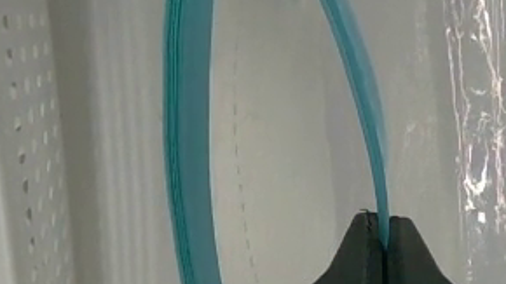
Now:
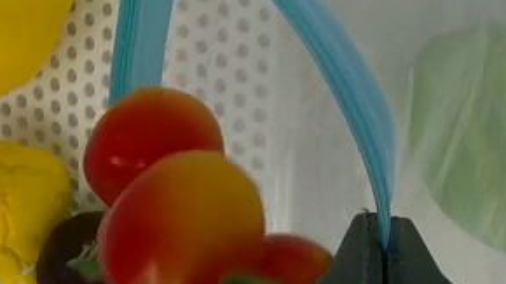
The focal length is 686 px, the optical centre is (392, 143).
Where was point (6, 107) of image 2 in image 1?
out of view
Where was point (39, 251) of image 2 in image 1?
out of view
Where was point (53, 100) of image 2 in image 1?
out of view
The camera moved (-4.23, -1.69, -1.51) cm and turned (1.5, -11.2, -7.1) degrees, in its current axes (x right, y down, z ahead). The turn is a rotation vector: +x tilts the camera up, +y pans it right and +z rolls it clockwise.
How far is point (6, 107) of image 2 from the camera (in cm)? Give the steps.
In image 1: out of view, so can't triangulate
Estimated depth: about 36.5 cm
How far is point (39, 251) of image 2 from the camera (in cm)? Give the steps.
In image 1: out of view, so can't triangulate
Estimated depth: about 33.7 cm
